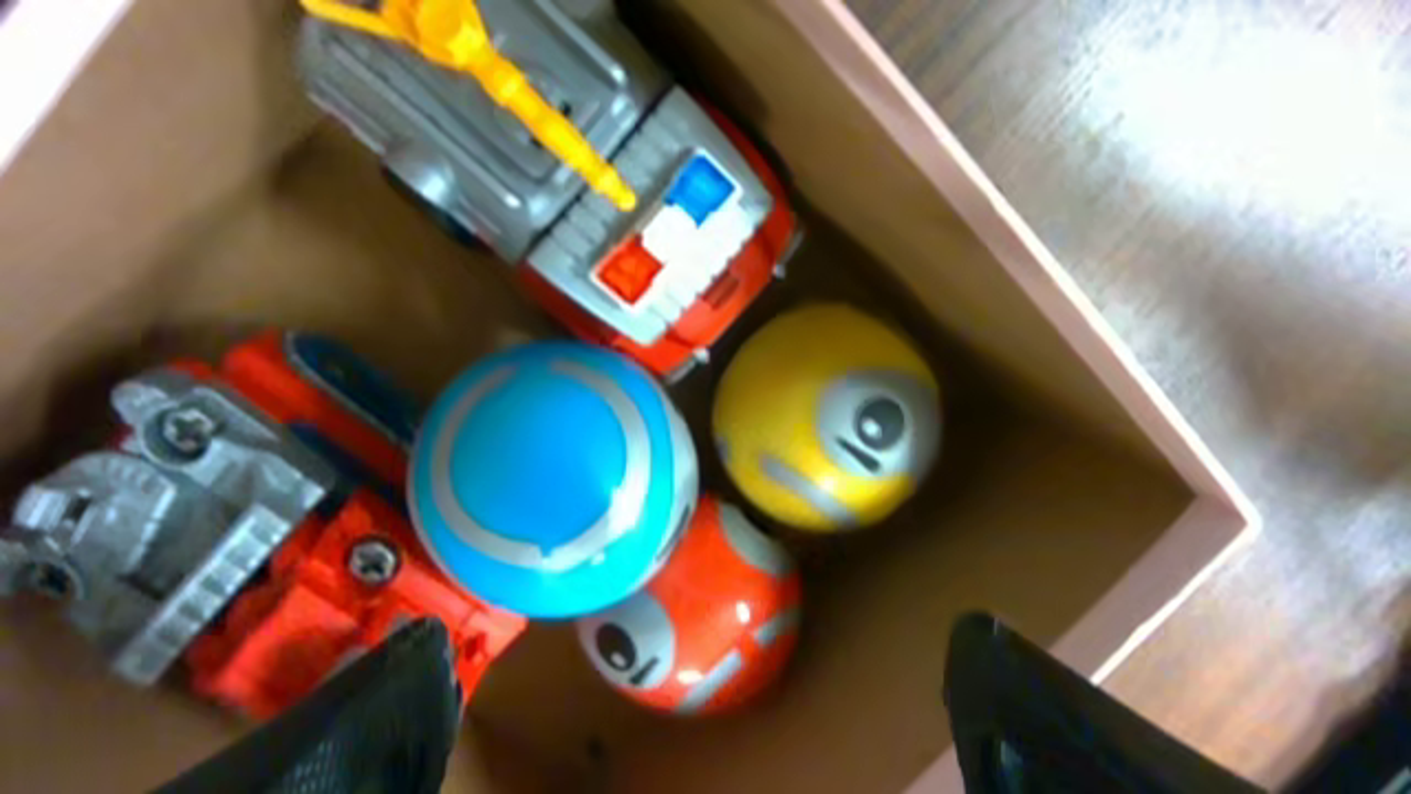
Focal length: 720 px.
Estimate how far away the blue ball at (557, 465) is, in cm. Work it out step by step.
Physical size ≈ 5.4 cm
Edges: (479, 597), (622, 359)
Apparent size = √((622 - 479)² + (597 - 359)²) = 278 px
Depth = focal length × physical size / apparent size = 720 × 5.4 / 278 = 14.0 cm
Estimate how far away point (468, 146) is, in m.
0.123
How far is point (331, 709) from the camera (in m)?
0.068
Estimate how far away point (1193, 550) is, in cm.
13.0
